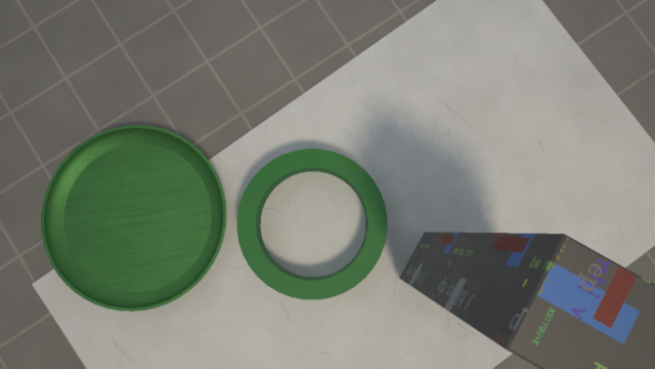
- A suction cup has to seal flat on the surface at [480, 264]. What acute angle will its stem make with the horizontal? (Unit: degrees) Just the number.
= 0
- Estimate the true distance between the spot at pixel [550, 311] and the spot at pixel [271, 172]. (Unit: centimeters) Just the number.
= 22.1
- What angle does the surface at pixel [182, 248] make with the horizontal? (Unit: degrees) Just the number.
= 0
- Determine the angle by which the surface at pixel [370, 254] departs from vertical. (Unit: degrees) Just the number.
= 90
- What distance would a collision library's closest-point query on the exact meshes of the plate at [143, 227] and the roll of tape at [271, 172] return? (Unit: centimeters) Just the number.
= 1.0
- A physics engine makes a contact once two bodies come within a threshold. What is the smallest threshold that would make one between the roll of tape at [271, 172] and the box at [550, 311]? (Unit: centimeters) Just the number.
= 2.2
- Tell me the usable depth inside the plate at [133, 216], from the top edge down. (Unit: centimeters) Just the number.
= 0.7
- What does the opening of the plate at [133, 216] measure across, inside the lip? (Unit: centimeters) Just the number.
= 12.6
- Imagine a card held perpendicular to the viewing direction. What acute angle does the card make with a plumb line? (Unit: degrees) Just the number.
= 85
